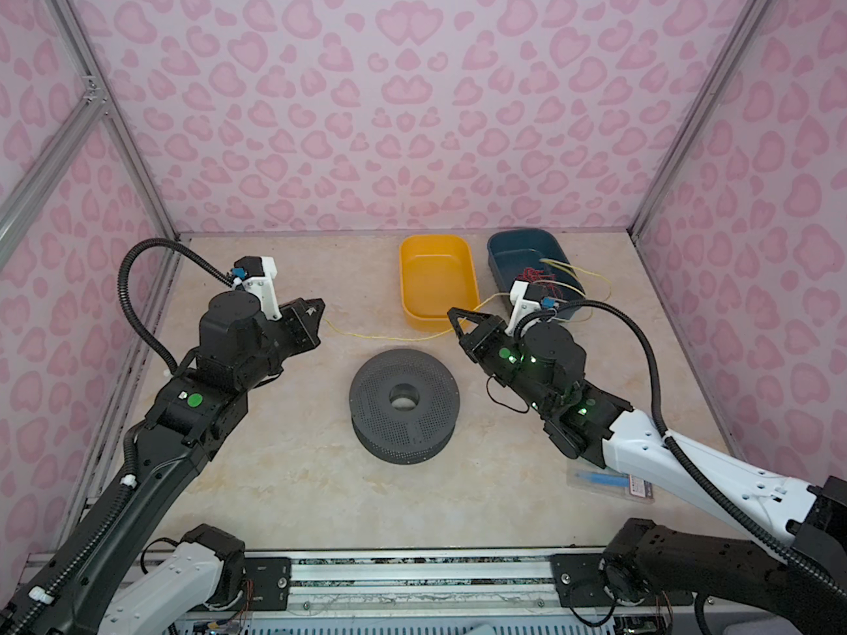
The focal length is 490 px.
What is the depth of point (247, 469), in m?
0.867
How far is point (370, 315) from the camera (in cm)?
107.8
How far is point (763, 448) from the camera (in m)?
0.880
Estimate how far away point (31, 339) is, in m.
0.798
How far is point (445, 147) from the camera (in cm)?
108.3
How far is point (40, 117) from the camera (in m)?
0.811
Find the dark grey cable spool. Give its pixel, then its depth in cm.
(394, 435), 83.4 cm
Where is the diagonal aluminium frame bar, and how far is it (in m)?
(91, 103), 0.914 m
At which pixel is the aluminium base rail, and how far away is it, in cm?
(465, 583), 76.3 cm
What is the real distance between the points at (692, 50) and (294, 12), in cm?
74.6
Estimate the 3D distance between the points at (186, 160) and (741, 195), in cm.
113.8
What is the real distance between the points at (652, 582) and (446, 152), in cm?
83.8
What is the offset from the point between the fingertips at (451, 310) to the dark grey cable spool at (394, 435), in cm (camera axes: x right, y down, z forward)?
-8.8, 21.8, 6.4
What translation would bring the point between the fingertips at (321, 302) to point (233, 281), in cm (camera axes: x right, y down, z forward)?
-9.6, -3.4, -12.1
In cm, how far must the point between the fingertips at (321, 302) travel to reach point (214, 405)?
25.8
